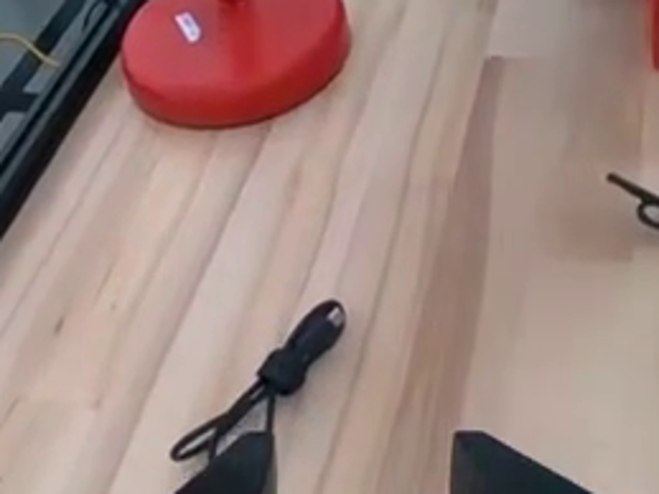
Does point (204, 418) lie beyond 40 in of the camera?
No.
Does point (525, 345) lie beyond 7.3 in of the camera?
Yes.
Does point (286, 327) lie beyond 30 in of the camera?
No.
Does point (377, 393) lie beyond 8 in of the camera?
Yes.
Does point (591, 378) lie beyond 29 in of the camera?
No.
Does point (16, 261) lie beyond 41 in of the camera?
No.
